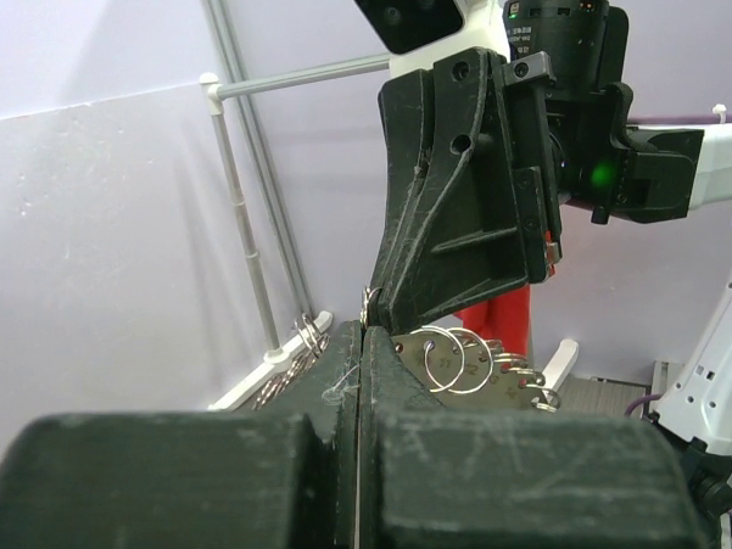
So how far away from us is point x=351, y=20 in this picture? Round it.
79 cm, roughly.
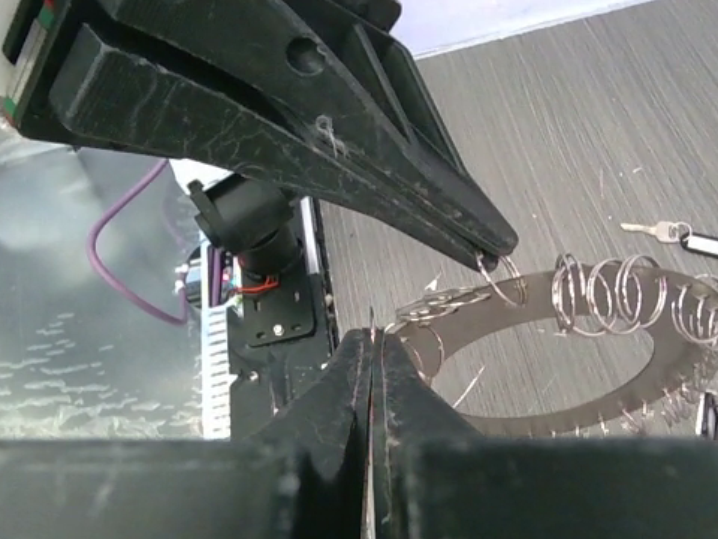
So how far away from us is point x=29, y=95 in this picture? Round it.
13 cm, roughly.
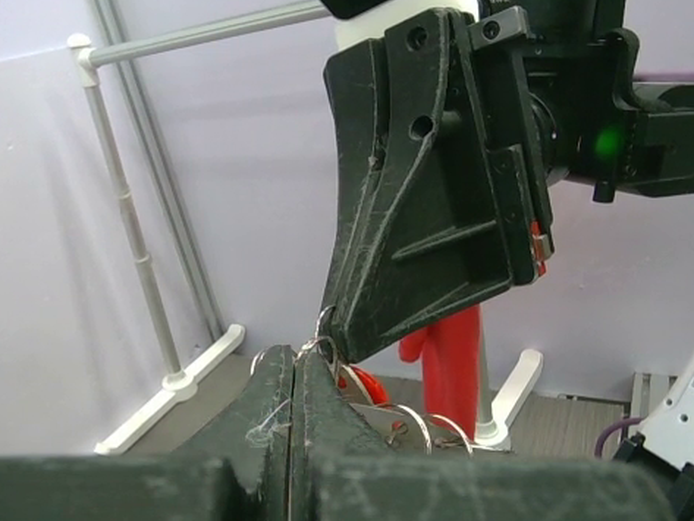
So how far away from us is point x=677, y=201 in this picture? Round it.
69 cm, roughly.
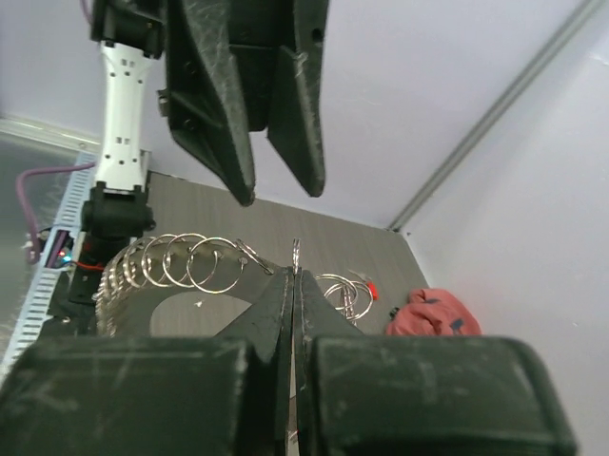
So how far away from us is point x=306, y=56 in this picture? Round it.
18 cm, roughly.
